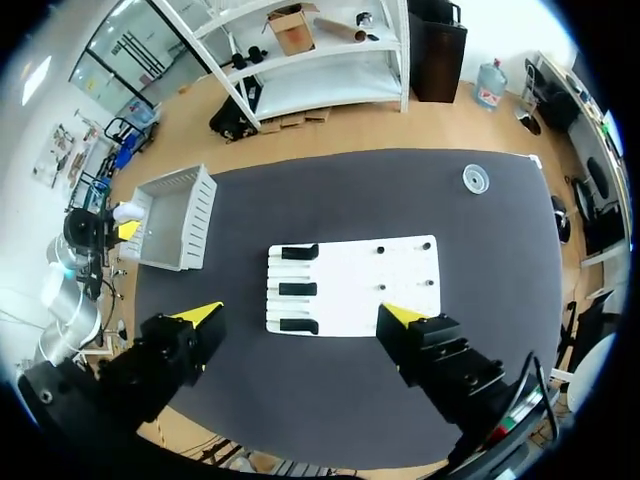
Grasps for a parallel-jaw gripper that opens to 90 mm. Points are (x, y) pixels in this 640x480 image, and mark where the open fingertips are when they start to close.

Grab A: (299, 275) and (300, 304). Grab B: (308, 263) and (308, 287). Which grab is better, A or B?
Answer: A

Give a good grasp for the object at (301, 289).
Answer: [[301, 277], [301, 302]]

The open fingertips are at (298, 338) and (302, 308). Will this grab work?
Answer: Yes

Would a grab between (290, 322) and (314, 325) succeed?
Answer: No

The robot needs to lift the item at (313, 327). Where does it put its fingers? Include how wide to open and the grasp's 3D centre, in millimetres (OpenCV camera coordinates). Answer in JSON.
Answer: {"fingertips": [[301, 335], [303, 312]], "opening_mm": 41, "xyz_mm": [-8, 150, 327]}

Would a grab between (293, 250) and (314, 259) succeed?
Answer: No

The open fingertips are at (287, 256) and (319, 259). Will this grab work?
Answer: No

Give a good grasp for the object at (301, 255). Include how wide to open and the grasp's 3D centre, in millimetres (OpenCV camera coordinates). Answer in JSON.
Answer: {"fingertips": [[303, 242], [303, 266]], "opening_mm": 41, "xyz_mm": [-6, 36, 360]}

